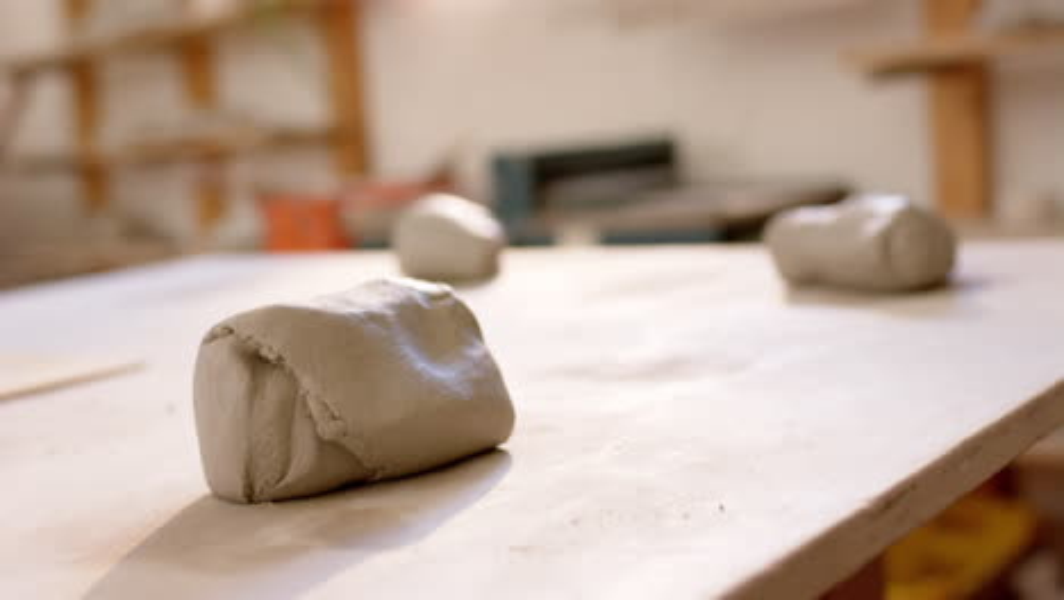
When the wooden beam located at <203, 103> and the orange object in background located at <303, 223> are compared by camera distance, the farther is the wooden beam.
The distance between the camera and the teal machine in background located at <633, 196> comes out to 3.36 meters.
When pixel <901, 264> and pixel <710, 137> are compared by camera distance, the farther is pixel <710, 137>.
